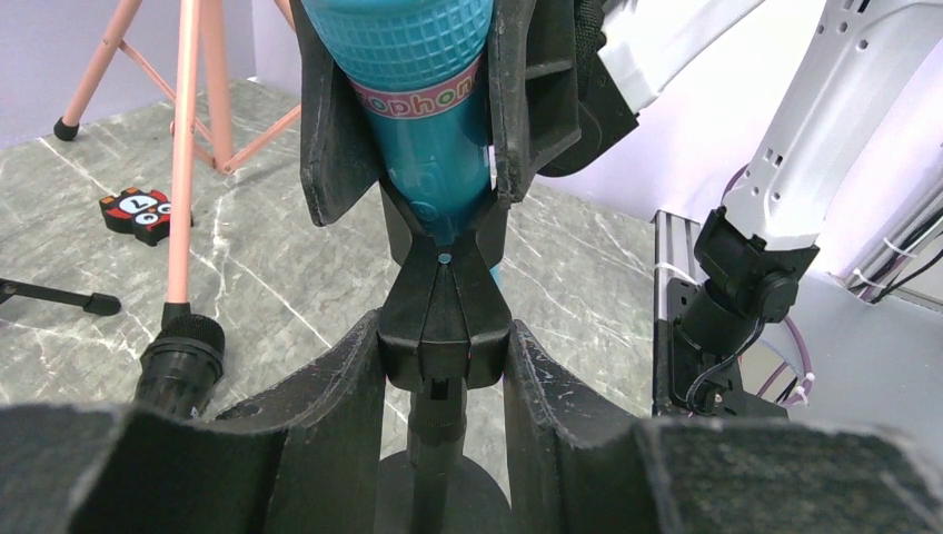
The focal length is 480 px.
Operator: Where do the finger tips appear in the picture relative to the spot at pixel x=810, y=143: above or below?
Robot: Below.
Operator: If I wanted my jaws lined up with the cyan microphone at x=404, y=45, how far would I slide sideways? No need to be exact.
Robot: 8mm to the left.
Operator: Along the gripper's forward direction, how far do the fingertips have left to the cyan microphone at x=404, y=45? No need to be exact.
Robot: 17mm.
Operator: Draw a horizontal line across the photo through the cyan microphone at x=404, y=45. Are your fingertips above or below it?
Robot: Below.
